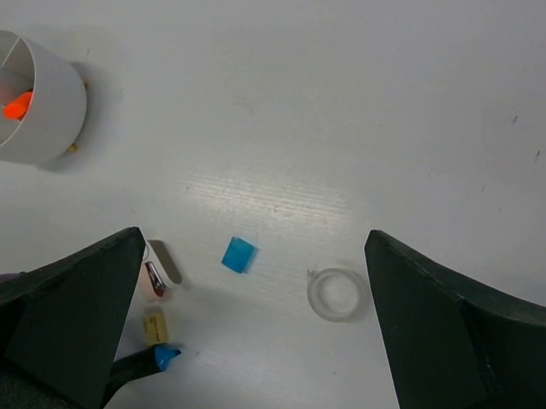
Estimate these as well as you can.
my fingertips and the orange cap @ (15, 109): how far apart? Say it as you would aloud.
Thirty-eight centimetres.

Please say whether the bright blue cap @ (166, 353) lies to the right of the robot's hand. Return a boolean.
False

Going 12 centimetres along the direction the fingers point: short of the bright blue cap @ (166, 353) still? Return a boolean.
False

